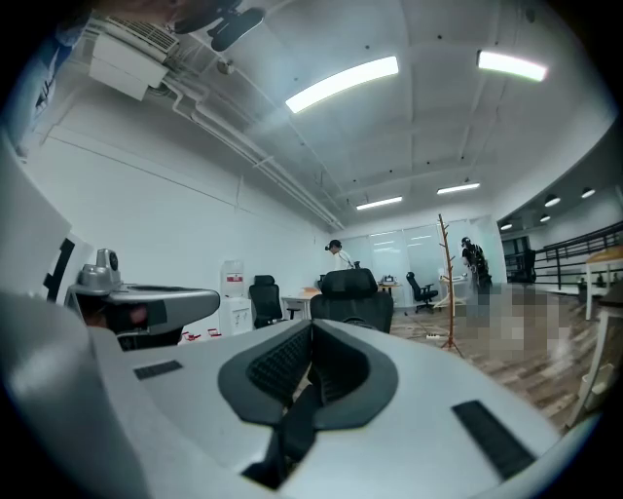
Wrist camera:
### Could you estimate how far the chair at (350, 293) is from the camera (feet)?
2.8

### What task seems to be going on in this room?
No clear task can be made out, though someone in a white top is by a desk in the background.

### Tell me how far into the scene the spot at (332, 120) sits, measured from the camera. (Unit: feet)
6.7

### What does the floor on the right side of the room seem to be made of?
Wood or wood-look planks

### Tell me the distance from the viewpoint to the spot at (346, 128). (Unit: feet)
7.2

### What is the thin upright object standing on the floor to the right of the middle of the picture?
A coat rack

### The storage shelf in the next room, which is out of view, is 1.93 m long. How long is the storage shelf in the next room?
The storage shelf in the next room is 1.93 m long.

### From the camera, how far is the spot at (334, 185) (feet)?
12.8

